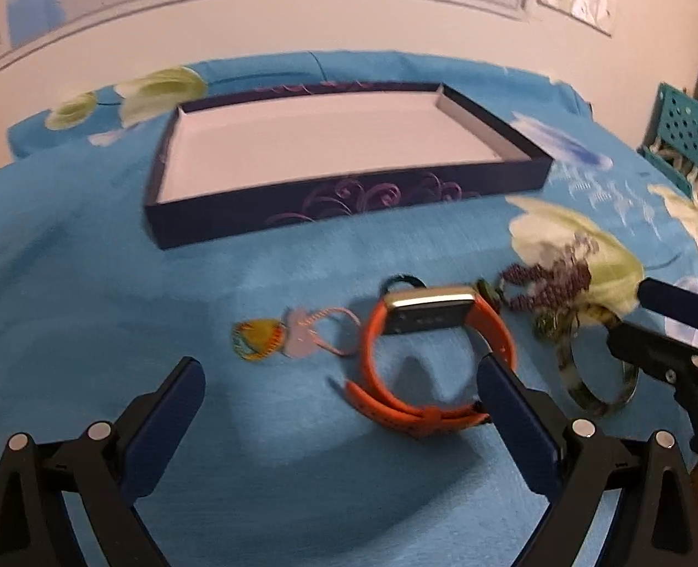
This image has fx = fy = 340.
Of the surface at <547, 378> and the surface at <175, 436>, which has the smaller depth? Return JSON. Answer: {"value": "surface at <175, 436>"}
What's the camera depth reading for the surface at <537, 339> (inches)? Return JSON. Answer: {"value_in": 6.0}
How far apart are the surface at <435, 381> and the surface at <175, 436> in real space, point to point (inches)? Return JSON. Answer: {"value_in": 4.1}
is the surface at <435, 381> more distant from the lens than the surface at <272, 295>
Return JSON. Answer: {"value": false}
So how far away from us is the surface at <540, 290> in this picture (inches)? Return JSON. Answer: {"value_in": 6.7}
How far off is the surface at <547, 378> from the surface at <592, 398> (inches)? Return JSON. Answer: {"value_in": 1.0}
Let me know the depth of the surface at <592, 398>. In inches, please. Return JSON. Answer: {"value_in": 4.9}
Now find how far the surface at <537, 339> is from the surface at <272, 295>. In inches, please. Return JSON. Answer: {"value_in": 5.4}
